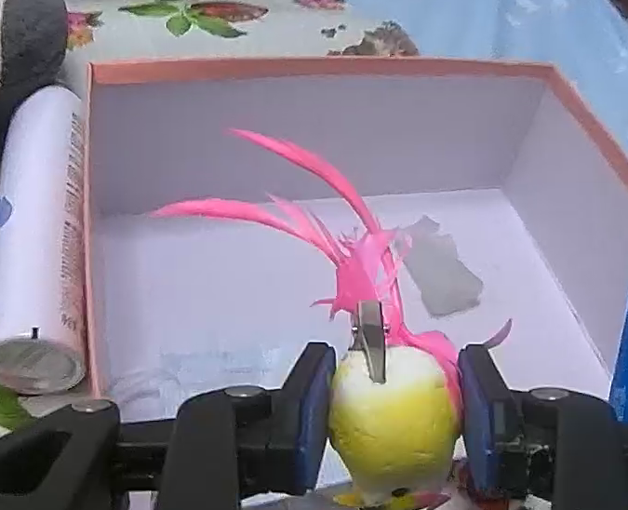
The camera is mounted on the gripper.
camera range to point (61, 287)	35 cm.
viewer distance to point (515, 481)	10 cm.
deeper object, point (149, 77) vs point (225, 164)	Point (225, 164).
